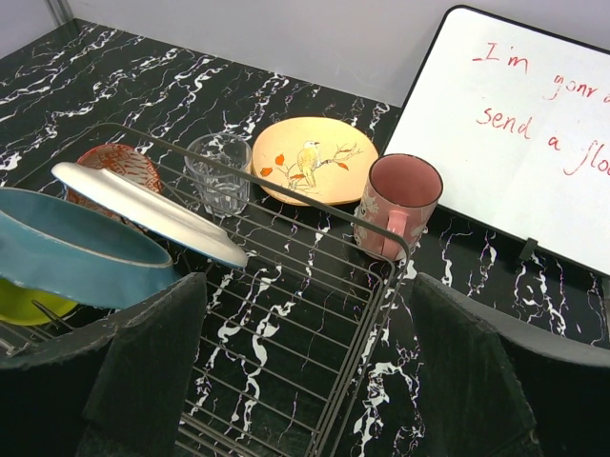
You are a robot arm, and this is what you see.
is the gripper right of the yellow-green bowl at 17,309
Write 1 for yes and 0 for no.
1

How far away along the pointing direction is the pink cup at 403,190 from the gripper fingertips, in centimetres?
Approx. 25.6 centimetres.

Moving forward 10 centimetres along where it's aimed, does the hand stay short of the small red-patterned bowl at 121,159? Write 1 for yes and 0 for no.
1

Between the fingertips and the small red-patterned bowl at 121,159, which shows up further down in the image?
The fingertips.

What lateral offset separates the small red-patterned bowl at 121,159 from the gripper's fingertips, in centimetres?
Left 21.9 centimetres.

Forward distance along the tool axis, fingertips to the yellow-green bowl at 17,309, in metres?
Approx. 0.093 metres.

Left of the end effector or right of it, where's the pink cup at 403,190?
Right.

